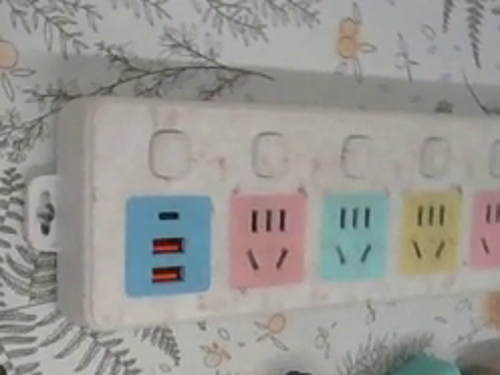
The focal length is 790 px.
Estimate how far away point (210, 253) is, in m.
0.281
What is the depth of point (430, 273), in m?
0.334
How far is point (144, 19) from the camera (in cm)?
28.9
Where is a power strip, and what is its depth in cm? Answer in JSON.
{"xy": [200, 210], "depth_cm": 27.7}
